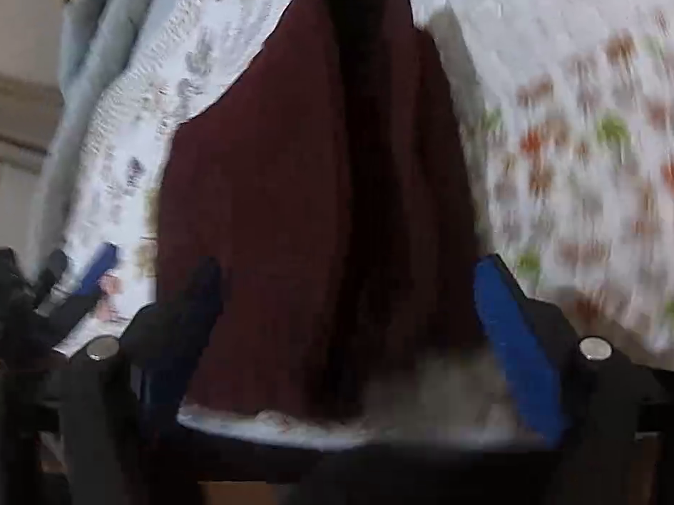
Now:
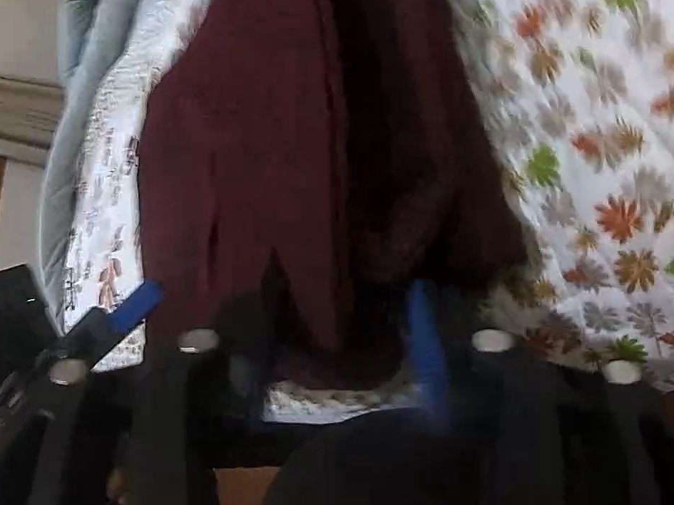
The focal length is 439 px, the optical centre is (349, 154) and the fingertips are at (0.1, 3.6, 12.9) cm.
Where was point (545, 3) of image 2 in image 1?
[546, 127]
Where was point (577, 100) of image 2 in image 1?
[563, 214]
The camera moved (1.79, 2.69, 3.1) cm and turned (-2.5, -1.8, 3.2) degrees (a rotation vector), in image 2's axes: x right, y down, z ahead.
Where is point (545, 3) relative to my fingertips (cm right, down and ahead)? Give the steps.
Same point in image 1: (546, 127)
Lens distortion: too large to triangulate
Estimated depth: about 12.5 cm
Right of the camera: about 6.3 cm
Down from the camera: about -4.9 cm
From the fingertips = (right, down, depth) - fingertips = (6.3, -4.9, 12.5) - (0.1, 3.6, 12.9) = (6.2, -8.5, -0.4) cm
Is that point where the fingertips would close? no
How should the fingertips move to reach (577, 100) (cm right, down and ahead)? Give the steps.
Same point in image 1: (563, 214)
Lens distortion: too large to triangulate
Estimated depth: about 11.6 cm
Right of the camera: about 6.7 cm
Down from the camera: about -1.6 cm
From the fingertips = (right, down, depth) - fingertips = (6.7, -1.6, 11.6) - (0.1, 3.6, 12.9) = (6.6, -5.2, -1.3) cm
Is that point where the fingertips would close? no
